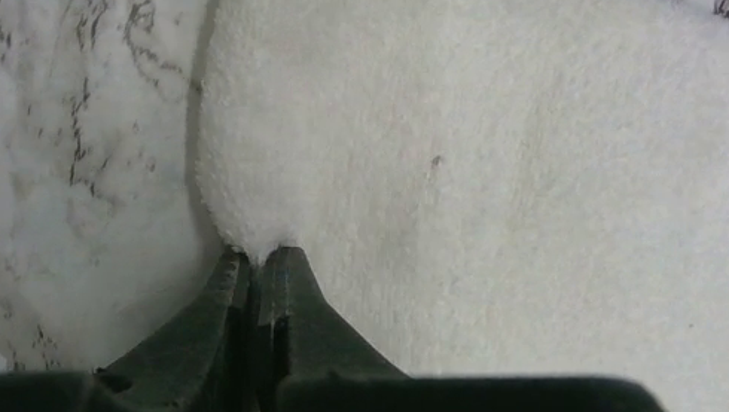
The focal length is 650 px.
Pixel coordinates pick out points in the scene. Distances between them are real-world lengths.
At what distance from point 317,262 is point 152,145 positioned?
0.049m

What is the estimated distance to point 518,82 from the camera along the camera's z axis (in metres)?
0.176

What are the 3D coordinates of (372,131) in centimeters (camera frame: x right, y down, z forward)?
(0.2, -1.9, 16.1)

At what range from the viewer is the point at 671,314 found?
209 millimetres

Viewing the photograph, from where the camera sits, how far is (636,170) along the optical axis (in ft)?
0.642

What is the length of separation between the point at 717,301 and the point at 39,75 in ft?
0.680

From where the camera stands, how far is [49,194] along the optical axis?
13.4cm

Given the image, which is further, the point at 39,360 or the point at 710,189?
the point at 710,189

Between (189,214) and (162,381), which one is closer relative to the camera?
(162,381)

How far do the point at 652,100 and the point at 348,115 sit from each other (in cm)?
9.4

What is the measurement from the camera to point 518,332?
0.187 m

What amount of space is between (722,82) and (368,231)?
0.122 m

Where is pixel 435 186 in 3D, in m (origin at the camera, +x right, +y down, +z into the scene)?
(0.018, -0.005, 0.170)

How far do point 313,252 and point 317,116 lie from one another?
3.3cm

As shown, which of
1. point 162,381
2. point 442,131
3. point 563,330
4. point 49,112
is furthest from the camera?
point 563,330

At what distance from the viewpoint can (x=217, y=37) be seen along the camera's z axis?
0.475 ft

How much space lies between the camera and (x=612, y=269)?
197 mm

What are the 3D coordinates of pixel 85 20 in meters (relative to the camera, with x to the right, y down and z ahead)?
(-0.061, -0.040, 0.133)

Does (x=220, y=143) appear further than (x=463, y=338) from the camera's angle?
No

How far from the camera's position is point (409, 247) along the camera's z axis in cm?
16.9

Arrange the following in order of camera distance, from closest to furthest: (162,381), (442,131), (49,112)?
(162,381) → (49,112) → (442,131)

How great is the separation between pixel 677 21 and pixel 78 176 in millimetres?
172

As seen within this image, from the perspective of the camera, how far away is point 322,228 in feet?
0.520
